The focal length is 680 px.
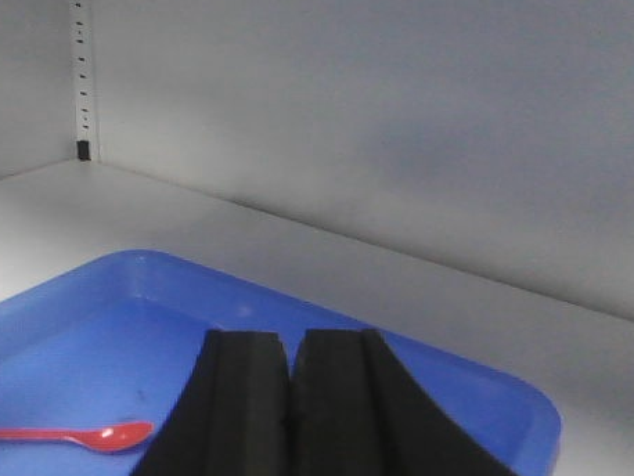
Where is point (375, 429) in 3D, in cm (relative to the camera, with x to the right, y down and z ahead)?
(0.7, 2.4, 8.9)

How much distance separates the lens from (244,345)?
0.104 m

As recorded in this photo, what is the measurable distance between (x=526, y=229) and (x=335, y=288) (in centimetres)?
16.5

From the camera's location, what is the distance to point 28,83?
0.722 meters

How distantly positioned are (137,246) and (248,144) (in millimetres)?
162

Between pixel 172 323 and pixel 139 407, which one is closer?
pixel 139 407

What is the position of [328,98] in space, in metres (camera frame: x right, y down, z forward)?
(0.011, -0.128, 0.624)

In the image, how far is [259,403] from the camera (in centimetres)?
9.2

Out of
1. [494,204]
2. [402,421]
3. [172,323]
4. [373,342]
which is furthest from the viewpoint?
[494,204]

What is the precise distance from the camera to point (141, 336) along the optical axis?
466mm

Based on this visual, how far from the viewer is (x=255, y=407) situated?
9.1cm

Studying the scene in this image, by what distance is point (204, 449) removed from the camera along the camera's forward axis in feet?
0.270

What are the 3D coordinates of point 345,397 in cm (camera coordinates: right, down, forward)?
(0.4, 2.2, 9.5)

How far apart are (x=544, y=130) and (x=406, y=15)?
0.145m

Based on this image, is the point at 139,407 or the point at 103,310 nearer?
the point at 139,407

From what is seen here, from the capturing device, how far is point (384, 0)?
56.5cm

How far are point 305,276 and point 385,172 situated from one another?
0.125 m

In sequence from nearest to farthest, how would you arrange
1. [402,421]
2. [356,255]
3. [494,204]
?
[402,421] < [494,204] < [356,255]

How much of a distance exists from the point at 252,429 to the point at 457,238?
1.763ft

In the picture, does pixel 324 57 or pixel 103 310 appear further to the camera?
pixel 324 57

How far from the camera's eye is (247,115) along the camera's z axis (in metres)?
0.677

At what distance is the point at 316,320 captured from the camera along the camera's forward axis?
454mm
